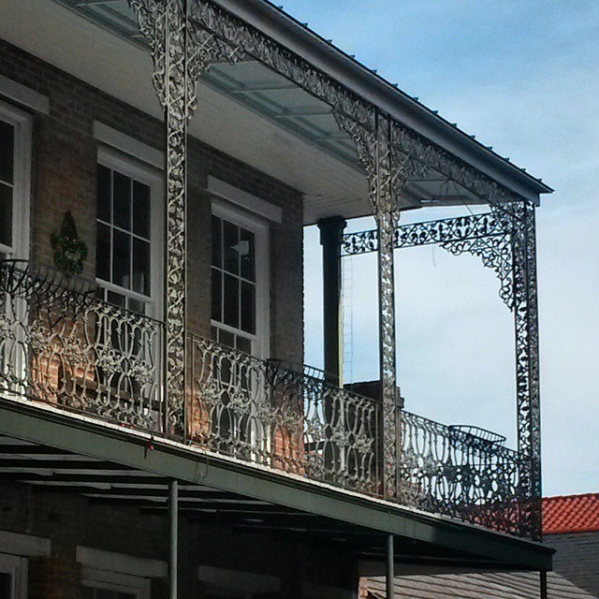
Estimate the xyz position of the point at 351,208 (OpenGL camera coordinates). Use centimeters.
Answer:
(57, 101, -1747)

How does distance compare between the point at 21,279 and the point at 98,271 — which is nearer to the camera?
the point at 21,279

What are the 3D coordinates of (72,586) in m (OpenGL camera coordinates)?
(-1.90, -2.40, -13.27)

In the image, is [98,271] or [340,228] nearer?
[98,271]

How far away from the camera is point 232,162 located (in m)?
15.9

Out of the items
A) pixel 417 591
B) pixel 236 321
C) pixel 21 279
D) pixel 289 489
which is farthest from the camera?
pixel 417 591

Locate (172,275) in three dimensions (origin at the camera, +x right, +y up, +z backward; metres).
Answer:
(-0.92, 0.17, -11.44)

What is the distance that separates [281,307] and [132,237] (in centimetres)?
249

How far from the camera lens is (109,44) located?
1300cm

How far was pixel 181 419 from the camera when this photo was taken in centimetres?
1152

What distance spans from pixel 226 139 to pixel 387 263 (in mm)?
2355

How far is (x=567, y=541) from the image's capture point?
104ft

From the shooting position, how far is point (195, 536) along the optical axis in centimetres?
1477

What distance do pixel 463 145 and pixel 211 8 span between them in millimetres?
4160

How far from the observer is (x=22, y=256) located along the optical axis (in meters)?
13.0

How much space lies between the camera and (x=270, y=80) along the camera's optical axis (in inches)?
555

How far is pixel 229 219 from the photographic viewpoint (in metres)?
15.9

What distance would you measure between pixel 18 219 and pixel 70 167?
33.9 inches

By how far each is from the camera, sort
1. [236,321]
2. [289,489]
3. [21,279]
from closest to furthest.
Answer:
[21,279] → [289,489] → [236,321]

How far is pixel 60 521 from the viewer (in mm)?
13203

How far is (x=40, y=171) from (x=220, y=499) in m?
3.12

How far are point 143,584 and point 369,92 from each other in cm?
482
